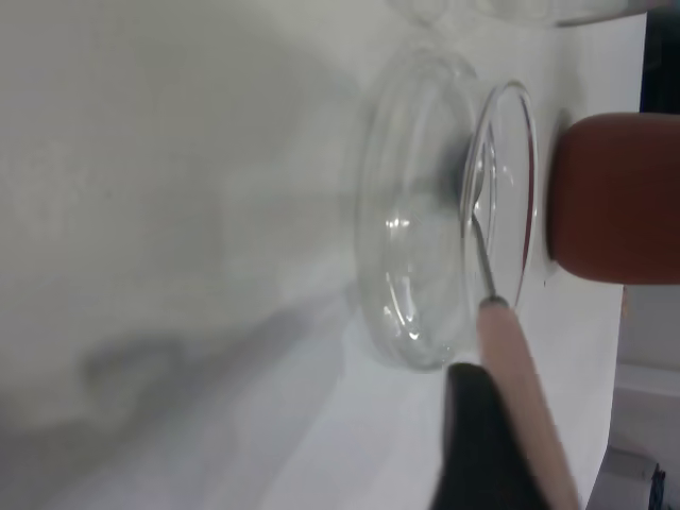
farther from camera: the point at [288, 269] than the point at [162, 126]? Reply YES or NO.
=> YES
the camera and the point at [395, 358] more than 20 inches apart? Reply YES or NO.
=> NO
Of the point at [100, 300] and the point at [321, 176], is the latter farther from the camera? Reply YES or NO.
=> YES
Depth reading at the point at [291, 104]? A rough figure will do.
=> roughly 5 inches
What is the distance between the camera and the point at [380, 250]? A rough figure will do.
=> roughly 7 inches
